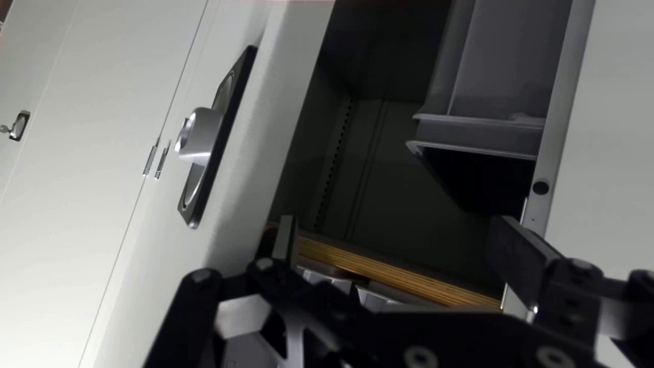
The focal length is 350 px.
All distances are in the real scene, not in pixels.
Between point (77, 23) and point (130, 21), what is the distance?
0.30 meters

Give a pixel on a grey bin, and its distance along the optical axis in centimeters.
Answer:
[500, 66], 46.8 centimeters

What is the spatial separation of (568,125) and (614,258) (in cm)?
13.9

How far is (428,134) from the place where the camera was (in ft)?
1.62

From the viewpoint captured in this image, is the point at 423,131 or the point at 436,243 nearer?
the point at 423,131

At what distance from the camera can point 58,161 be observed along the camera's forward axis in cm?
90.3

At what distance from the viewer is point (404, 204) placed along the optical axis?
1.12m

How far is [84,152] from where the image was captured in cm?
84.8

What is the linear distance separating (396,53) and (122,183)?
73.6 cm

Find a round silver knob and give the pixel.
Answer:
(200, 135)

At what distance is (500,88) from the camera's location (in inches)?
18.10

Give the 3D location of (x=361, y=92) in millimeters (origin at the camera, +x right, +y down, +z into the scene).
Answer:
(140, -316, 1210)

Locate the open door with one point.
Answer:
(265,154)

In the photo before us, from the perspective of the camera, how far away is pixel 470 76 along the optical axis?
1.593 feet

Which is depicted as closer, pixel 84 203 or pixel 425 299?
pixel 425 299

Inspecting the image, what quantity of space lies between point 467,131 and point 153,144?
0.59 m

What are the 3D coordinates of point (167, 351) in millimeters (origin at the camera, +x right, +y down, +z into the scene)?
(-35, 38, 79)

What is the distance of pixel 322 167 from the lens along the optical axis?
3.945 feet

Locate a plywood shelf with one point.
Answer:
(387, 268)

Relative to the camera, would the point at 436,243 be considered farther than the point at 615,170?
Yes

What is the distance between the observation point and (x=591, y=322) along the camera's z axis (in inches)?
3.31
